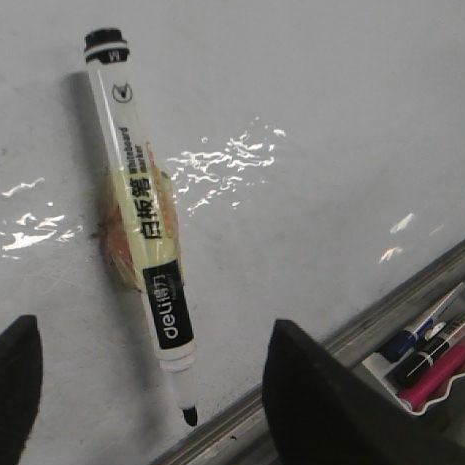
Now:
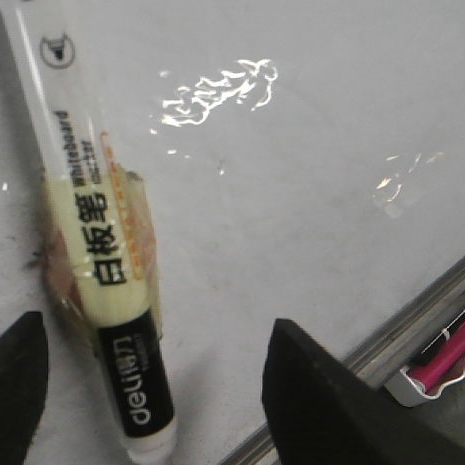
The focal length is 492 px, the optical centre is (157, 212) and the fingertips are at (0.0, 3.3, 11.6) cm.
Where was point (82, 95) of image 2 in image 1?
[136, 119]
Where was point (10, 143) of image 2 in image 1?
[83, 154]
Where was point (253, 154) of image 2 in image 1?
[248, 177]
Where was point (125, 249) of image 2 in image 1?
[161, 216]
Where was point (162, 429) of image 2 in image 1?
[185, 344]
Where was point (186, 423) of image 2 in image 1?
[201, 368]
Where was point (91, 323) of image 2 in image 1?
[137, 267]
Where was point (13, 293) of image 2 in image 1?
[81, 254]
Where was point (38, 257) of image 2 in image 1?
[98, 231]
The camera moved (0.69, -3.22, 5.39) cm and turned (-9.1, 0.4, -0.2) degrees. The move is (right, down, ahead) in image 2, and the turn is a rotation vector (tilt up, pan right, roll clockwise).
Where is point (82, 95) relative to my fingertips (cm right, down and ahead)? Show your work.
Match in image 1: (136, 119)
Lens distortion: small
With the camera's turn undone = (136, 119) rotated by (9.1, -0.4, 0.2) degrees = (132, 35)
Shift in y = 35 - 95 = -60 px
Pixels from centre = 35 - 212 = -177 px
Depth = (focal length * move down - pixels from centre * move ahead) / shift = (492 * (-3.22) - (-177) * 5.39) / (-60) = (-1584.24 - (-954.03)) / (-60) = -630.21 / (-60) = 10.5 cm
Right of the camera = (x - centre x) * depth / focal length = (82 - 157) * 10.5 / 492 = -1.6 cm
Down from the camera = (y - centre y) * depth / focal length = (95 - 212) * 10.5 / 492 = -2.5 cm
Offset = (right, down, depth) - fingertips = (-1.6, -2.5, 10.5) - (0.0, 3.3, 11.6) = (-1.6, -5.8, -1.1) cm
Between the fingers? no
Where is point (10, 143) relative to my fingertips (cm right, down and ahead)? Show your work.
Match in image 1: (83, 154)
Lens distortion: small
With the camera's turn undone = (83, 154) rotated by (9.1, -0.4, 0.2) degrees = (77, 72)
Shift in y = 72 - 143 = -71 px
Pixels from centre = 72 - 212 = -140 px
Depth = (focal length * move down - pixels from centre * move ahead) / shift = (492 * (-3.22) - (-140) * 5.39) / (-71) = (-1584.24 - (-754.6)) / (-71) = -829.64 / (-71) = 11.7 cm
Right of the camera = (x - centre x) * depth / focal length = (10 - 157) * 11.7 / 492 = -3.5 cm
Down from the camera = (y - centre y) * depth / focal length = (143 - 212) * 11.7 / 492 = -1.6 cm
Offset = (right, down, depth) - fingertips = (-3.5, -1.6, 11.7) - (0.0, 3.3, 11.6) = (-3.5, -4.9, 0.1) cm
Between the fingers? no
